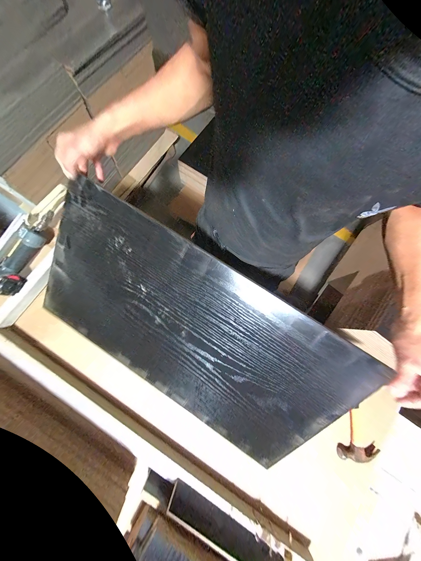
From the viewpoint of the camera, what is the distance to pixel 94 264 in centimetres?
44.7

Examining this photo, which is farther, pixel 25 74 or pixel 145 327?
pixel 25 74

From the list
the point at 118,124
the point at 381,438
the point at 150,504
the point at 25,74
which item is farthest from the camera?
the point at 25,74

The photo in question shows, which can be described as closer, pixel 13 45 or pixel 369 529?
pixel 369 529

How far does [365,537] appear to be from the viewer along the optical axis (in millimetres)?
495

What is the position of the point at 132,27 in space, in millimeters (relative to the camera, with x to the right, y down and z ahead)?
(-389, -1256, 893)

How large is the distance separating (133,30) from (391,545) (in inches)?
84.75

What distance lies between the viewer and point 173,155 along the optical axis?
1.56 m

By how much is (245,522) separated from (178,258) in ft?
2.02

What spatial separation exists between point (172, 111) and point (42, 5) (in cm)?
111.1

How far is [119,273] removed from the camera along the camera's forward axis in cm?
43.5

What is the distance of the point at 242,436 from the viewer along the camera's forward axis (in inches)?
17.58

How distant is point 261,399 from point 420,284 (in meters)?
0.37

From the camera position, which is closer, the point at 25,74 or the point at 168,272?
the point at 168,272

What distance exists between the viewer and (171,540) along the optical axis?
35.7 centimetres

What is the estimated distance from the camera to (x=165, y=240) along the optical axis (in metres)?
0.38

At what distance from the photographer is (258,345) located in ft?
1.26

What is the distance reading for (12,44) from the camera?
0.76m

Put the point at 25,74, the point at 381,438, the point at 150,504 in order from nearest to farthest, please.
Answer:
1. the point at 150,504
2. the point at 381,438
3. the point at 25,74

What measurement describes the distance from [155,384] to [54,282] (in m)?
0.40

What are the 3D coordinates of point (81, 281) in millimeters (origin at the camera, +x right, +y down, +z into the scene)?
(-337, 4, 470)

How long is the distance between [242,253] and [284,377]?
0.29m

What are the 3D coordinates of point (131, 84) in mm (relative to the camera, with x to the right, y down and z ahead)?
(-460, -1142, 1047)
